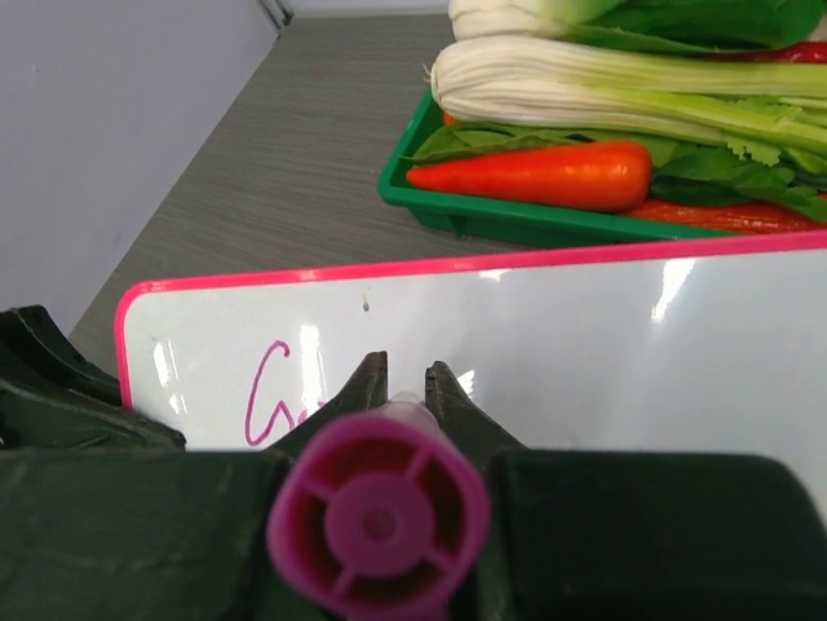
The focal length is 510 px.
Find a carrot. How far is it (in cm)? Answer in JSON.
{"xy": [596, 175], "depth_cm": 30.6}
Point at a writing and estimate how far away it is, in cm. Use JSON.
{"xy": [279, 348], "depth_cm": 22.6}
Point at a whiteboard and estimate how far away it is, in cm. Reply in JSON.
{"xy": [650, 346], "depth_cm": 16.1}
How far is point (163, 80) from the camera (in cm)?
64.3
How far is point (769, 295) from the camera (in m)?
0.150
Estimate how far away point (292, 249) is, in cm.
49.6
